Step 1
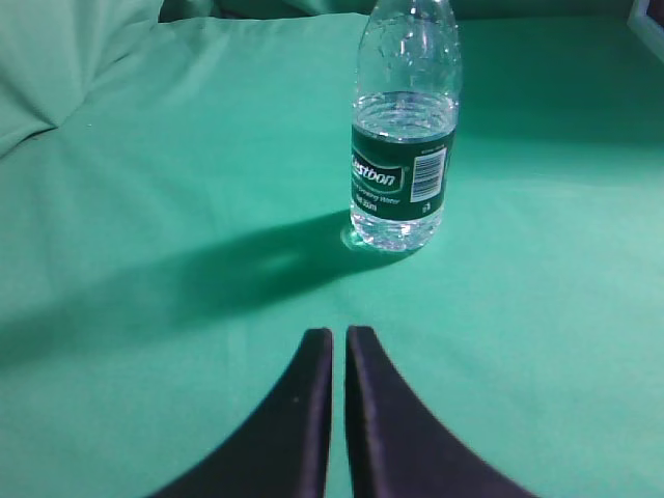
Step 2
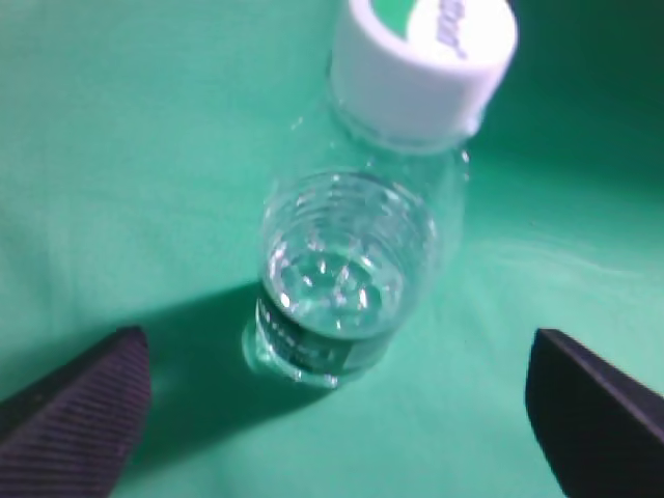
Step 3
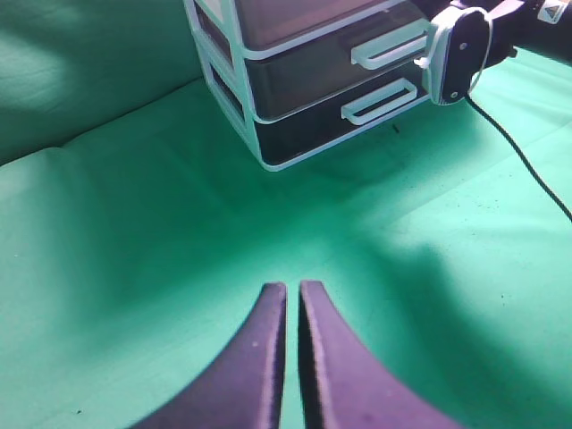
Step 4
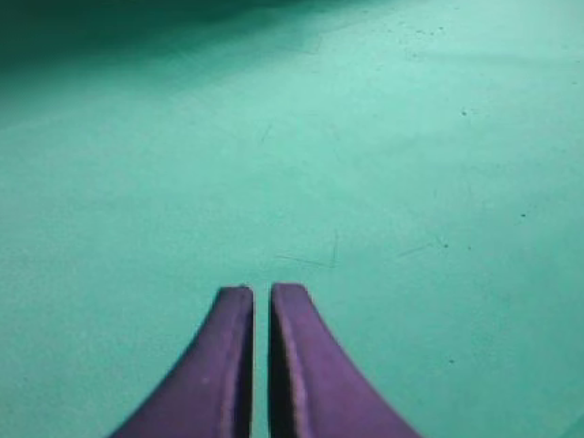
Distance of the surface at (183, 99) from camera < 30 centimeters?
No
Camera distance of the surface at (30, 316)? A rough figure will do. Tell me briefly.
31 centimeters, roughly.
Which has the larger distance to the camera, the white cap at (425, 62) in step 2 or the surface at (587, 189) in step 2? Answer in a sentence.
The surface at (587, 189) in step 2 is more distant.
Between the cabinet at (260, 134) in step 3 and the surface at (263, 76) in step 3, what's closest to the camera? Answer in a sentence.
The surface at (263, 76) in step 3 is nearer.
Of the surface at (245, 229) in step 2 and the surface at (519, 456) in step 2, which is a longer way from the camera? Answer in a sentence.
The surface at (245, 229) in step 2 is further away.
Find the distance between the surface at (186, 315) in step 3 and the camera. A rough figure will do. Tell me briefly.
Roughly 50 centimeters from the viewpoint.
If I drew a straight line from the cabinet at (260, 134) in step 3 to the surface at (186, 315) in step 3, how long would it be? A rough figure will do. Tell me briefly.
Approximately 24 centimeters.
